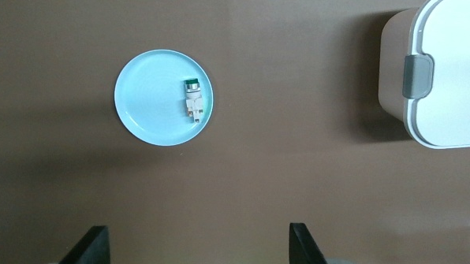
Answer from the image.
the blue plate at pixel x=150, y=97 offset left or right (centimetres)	left by 12.5
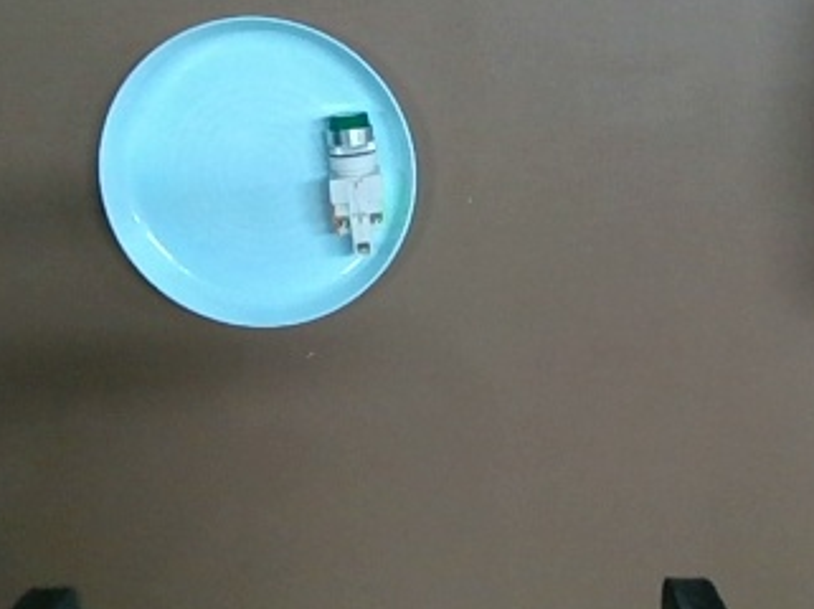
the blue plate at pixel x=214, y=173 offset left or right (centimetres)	left by 12.5
